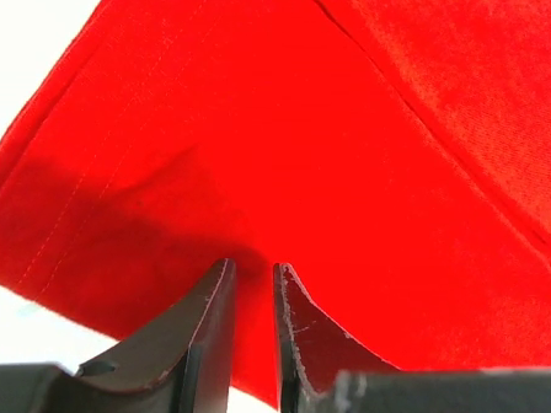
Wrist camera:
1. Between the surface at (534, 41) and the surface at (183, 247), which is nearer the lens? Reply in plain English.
the surface at (183, 247)
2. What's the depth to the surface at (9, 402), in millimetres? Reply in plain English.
Roughly 32 mm.
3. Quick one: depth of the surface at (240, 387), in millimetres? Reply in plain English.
It's roughly 170 mm from the lens.
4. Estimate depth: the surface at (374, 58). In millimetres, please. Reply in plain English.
Somewhere near 155 mm.
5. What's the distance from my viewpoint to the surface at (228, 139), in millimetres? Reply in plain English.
Looks like 145 mm.
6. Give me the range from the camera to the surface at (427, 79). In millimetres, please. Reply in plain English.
Estimated at 163 mm.
